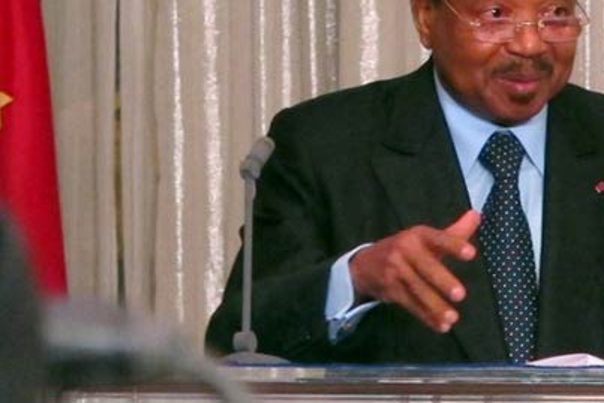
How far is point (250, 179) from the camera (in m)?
5.805
